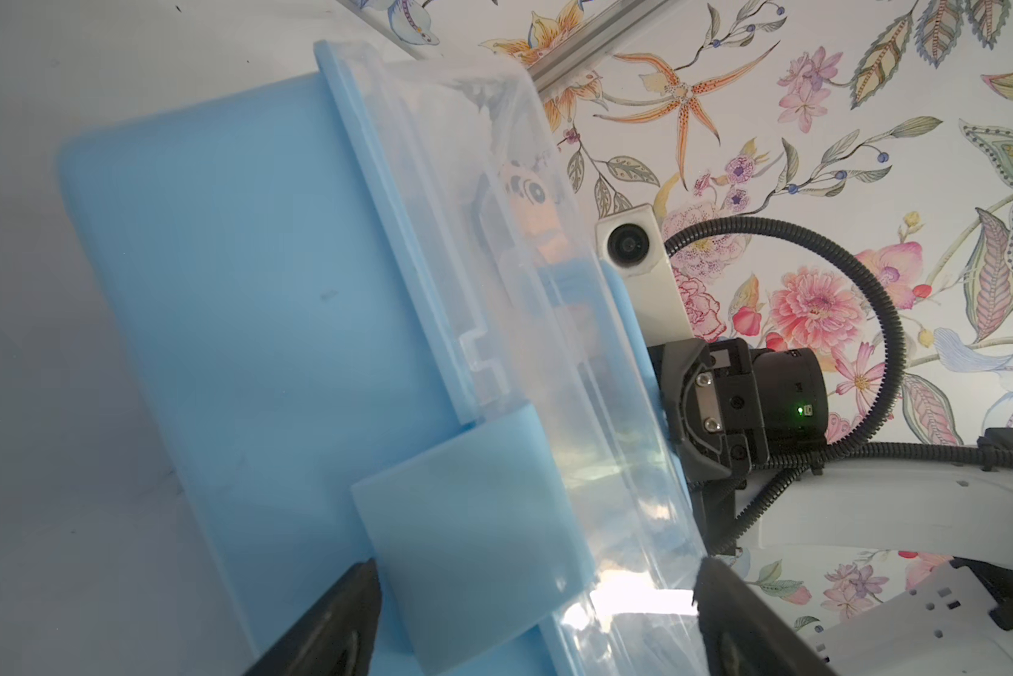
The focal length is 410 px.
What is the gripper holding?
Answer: Nothing clearly; its fingers are open
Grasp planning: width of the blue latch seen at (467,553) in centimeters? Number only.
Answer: 4.7
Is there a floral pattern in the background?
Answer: Yes, the background has a colorful floral pattern.
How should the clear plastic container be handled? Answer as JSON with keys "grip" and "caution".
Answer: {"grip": "hold gently by the sides", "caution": "avoid squeezing hard, as thin plastic may flex or crack"}
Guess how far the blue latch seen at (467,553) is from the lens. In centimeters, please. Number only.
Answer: 9.9
